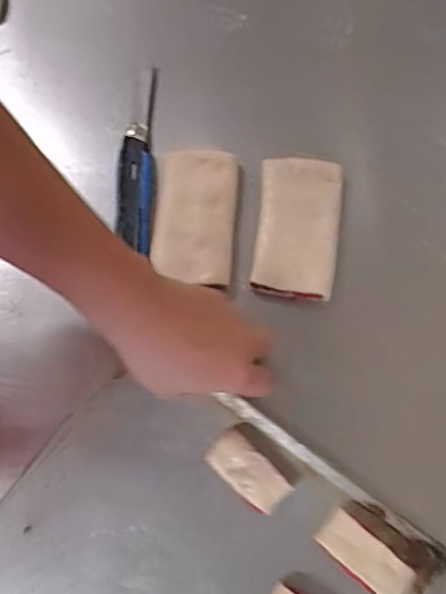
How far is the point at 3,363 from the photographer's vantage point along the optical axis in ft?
1.51

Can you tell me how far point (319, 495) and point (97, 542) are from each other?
0.19m

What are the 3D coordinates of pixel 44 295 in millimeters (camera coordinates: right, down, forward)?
(-164, 0, 470)

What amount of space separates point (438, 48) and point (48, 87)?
0.41 meters

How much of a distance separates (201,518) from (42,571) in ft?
0.45

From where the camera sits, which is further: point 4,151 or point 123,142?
point 123,142

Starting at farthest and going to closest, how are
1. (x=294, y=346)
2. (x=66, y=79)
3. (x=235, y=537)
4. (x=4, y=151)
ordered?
(x=66, y=79)
(x=294, y=346)
(x=235, y=537)
(x=4, y=151)

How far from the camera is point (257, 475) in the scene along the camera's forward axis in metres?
0.42

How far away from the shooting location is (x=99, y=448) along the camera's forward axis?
17.01 inches

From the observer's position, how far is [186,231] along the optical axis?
483mm

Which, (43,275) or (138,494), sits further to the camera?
(138,494)

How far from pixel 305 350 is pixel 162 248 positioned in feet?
0.55

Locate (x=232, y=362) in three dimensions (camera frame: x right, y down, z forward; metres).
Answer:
(0.007, 0.047, 0.362)

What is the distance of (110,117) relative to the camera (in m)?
0.54

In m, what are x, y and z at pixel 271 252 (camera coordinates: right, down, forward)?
(0.045, -0.040, 0.475)

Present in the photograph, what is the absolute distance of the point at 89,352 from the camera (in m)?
0.45

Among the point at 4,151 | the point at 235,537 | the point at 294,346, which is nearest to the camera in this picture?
the point at 4,151

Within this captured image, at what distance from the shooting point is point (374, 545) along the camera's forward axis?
1.324 feet

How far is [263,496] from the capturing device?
0.41 m

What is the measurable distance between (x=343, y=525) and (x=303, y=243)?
0.25 m

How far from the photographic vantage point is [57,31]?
586 mm

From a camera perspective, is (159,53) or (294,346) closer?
(294,346)

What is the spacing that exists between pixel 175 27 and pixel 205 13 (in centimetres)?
3.5
